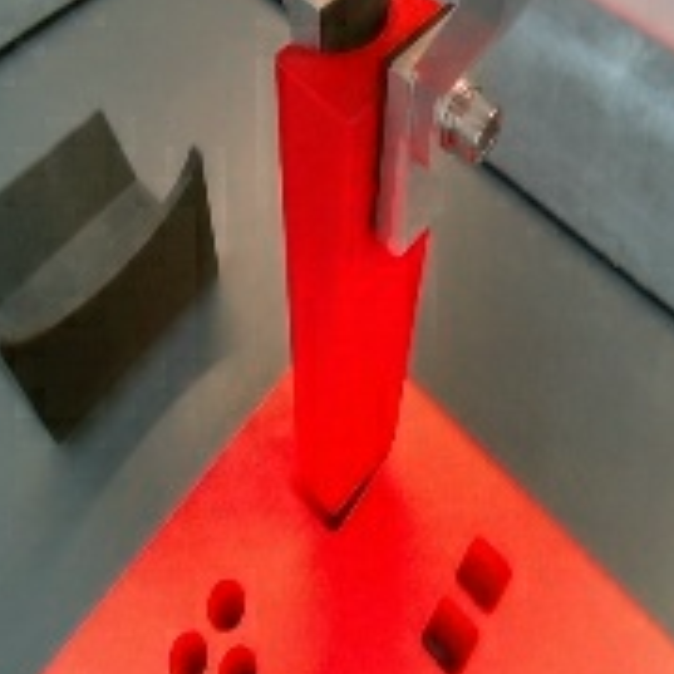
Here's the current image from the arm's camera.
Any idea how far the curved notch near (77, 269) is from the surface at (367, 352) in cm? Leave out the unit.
23.8
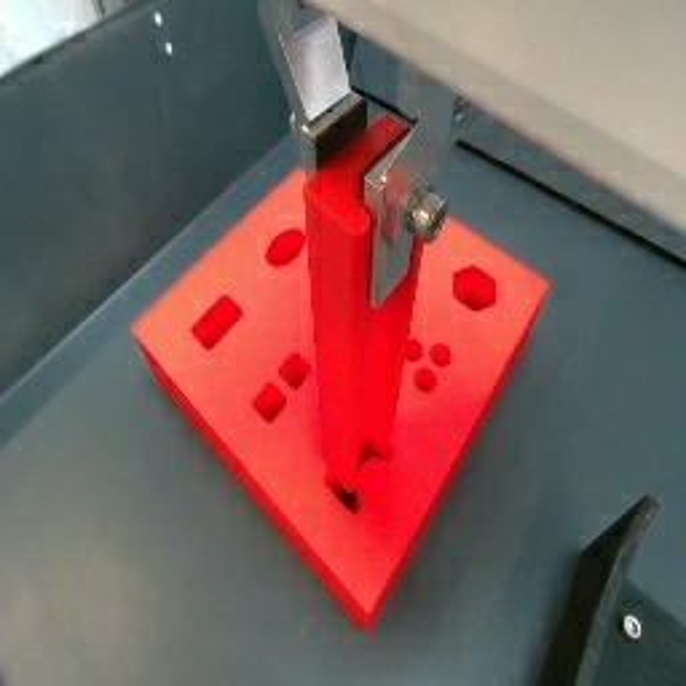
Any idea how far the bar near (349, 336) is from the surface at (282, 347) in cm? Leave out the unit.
15.3
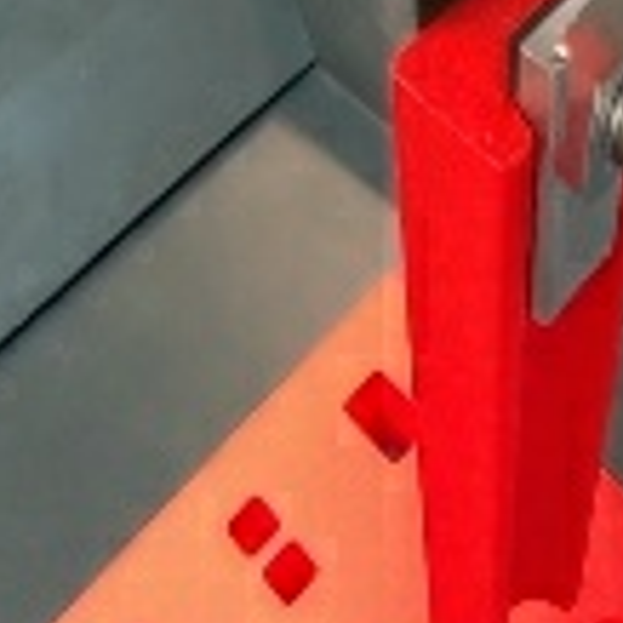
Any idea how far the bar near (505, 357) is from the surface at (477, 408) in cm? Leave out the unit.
1.3
